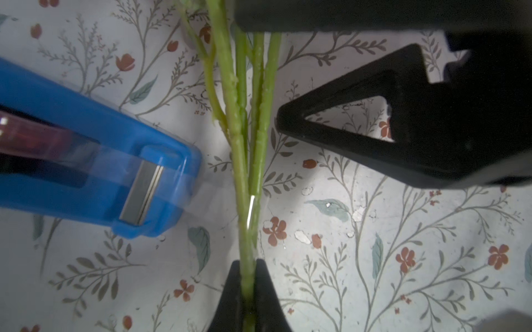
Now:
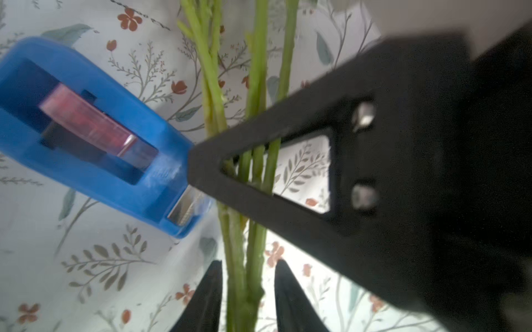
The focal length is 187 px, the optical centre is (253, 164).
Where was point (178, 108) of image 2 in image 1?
[130, 88]
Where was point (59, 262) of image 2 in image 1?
[46, 281]
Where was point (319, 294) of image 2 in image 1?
[335, 264]
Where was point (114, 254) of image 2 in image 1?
[99, 264]
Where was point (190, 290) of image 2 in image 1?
[188, 285]
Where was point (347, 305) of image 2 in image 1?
[370, 270]
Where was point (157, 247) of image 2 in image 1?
[143, 248]
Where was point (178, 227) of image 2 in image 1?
[136, 227]
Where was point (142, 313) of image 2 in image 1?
[143, 316]
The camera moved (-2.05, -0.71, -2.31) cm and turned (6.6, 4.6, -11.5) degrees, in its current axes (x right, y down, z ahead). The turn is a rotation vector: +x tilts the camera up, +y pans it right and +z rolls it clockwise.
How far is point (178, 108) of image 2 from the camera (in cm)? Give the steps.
In image 1: (130, 88)
Lens distortion: small
Without the rotation = (130, 88) rotated by (-6.6, -4.6, 11.5) degrees = (130, 84)
Disparity in x = 130 − 178 = -48 px
Pixels from centre = 130 − 253 = -123 px
Depth = (focal length × move right − pixels from centre × move ahead) ÷ disparity = (187 × (-2.05) − (-123) × (-2.31)) ÷ (-48) = (-383.35 − 284.13) ÷ (-48) = -667.48 ÷ (-48) = 13.9 cm
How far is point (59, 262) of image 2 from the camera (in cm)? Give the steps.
In image 1: (46, 281)
Lens distortion: small, but non-square pixels can throw off triangulation
Estimated depth ≈ 11.3 cm
